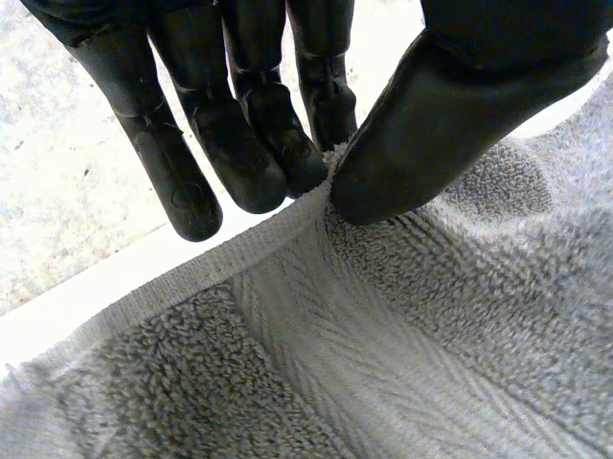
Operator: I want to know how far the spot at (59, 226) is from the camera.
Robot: 42.5 cm or so.
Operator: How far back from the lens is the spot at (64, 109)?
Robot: It's roughly 41.0 cm from the lens.
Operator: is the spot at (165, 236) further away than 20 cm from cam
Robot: yes
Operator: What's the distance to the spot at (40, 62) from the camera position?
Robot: I'd say 39.3 cm.
